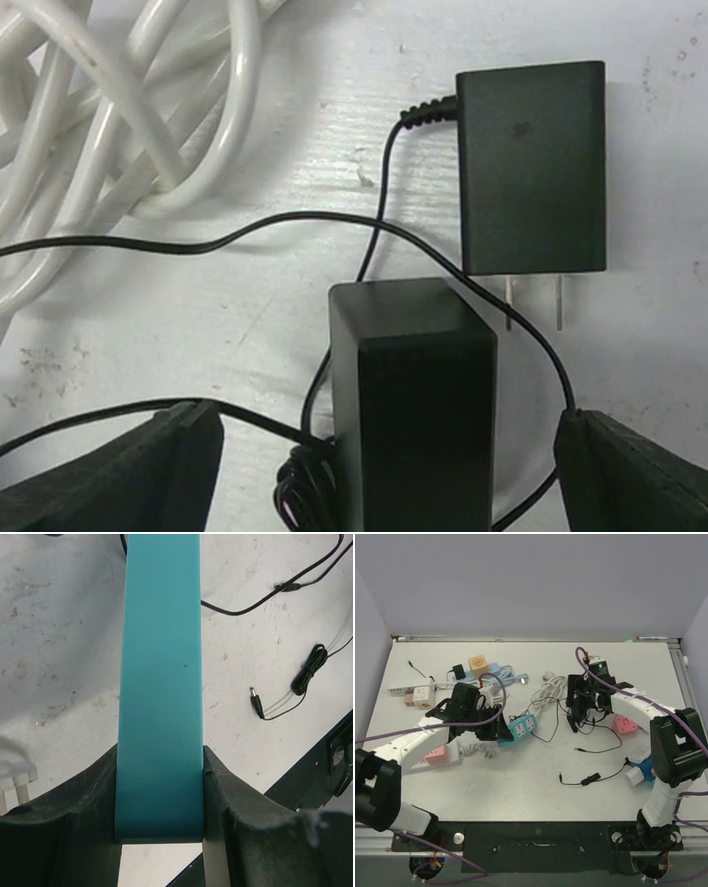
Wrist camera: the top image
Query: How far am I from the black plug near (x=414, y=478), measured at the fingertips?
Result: My estimate: 14 mm.
